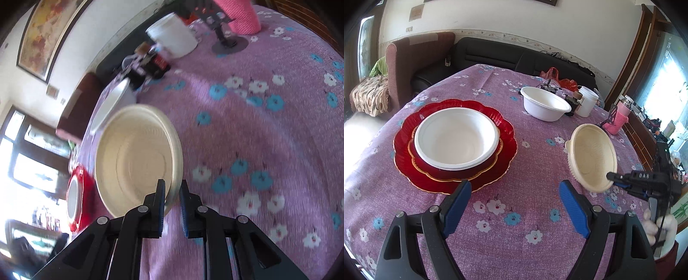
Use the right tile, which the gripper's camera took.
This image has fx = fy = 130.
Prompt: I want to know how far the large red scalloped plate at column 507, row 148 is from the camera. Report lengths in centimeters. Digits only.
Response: 20.9

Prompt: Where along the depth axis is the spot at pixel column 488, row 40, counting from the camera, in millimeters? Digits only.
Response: 1187

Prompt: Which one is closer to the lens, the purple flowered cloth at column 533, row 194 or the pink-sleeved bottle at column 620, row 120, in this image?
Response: purple flowered cloth

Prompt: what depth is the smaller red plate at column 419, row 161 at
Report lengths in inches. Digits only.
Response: 6.0

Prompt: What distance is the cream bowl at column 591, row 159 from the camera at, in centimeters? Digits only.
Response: 26.4

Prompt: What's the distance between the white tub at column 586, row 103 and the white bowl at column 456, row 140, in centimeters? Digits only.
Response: 46.3

